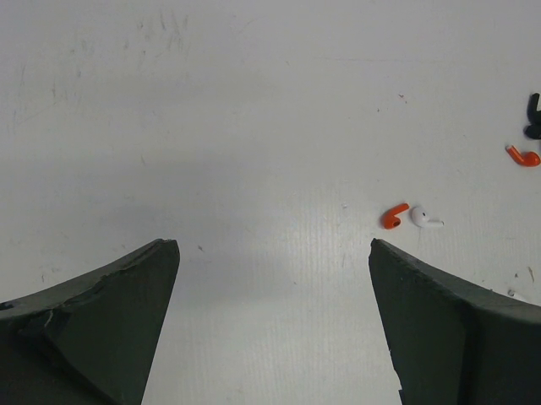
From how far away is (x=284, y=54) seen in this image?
12.09 inches

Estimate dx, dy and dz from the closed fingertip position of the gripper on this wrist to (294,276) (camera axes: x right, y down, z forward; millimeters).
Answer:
(21, 45, 149)

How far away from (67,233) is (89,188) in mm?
42

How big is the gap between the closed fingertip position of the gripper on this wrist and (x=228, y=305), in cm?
16.1

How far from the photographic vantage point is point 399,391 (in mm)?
302

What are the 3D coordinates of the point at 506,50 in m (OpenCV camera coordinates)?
(0.239, -0.158, 0.332)

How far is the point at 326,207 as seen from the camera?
30.4cm

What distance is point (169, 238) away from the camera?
0.944 ft

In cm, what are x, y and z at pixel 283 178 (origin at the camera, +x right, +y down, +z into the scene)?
(1.2, -2.5, 30.1)

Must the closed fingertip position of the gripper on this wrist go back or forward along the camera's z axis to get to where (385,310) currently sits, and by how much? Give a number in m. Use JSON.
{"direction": "back", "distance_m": 0.023}

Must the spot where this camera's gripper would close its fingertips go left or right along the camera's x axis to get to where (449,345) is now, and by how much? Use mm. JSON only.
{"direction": "right", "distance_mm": 44}

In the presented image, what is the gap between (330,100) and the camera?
310 millimetres

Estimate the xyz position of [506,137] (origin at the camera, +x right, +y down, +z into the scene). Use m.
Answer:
(0.235, -0.069, 0.327)

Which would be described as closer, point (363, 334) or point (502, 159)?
point (363, 334)

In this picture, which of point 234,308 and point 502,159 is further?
point 502,159

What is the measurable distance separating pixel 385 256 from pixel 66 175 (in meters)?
0.272

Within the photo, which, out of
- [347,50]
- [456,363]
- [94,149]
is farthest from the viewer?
[347,50]

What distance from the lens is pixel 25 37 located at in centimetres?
28.3

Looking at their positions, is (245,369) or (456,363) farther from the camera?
(245,369)

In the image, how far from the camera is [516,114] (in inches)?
12.97

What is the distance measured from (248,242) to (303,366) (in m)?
0.122

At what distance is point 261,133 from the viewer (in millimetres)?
301

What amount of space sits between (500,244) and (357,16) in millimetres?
261

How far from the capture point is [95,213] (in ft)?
0.926

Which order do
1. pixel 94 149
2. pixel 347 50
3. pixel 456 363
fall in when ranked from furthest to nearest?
pixel 347 50 > pixel 94 149 > pixel 456 363

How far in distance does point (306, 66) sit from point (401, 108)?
100 mm

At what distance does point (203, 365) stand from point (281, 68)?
275 millimetres
